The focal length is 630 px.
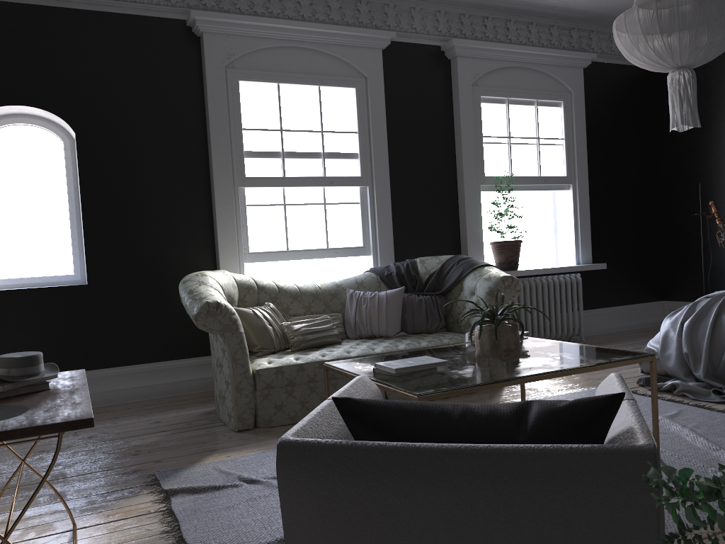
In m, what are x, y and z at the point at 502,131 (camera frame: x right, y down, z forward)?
(1.62, -1.77, 7.26)

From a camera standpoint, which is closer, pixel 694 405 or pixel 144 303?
pixel 694 405

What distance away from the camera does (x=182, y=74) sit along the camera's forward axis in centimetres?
581

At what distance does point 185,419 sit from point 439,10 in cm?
504

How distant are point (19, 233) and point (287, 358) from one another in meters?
2.81

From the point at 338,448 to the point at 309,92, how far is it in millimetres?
5511

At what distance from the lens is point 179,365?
5810mm

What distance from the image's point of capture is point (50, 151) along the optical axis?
18.6 feet

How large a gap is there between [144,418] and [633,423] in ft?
14.6

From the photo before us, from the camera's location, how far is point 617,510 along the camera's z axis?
1.08 meters

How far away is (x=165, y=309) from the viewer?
18.9ft

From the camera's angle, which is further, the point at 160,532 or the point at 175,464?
the point at 175,464

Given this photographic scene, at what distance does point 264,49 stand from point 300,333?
113 inches

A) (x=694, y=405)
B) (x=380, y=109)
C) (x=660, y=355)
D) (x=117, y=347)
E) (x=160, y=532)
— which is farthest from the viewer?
(x=380, y=109)

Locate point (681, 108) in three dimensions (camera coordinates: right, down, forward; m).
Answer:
(2.01, -1.11, 3.96)

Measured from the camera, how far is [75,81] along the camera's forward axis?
5.43 metres

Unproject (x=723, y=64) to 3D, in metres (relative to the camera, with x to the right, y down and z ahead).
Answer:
(4.33, -2.64, 7.53)

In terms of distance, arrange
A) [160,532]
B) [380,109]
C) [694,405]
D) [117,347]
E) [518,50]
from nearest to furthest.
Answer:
[160,532], [694,405], [117,347], [380,109], [518,50]

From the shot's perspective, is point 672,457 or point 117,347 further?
point 117,347

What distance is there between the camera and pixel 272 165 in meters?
6.10

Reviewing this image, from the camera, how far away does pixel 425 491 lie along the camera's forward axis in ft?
3.83

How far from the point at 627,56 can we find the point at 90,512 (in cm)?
416

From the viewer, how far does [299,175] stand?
20.4 ft
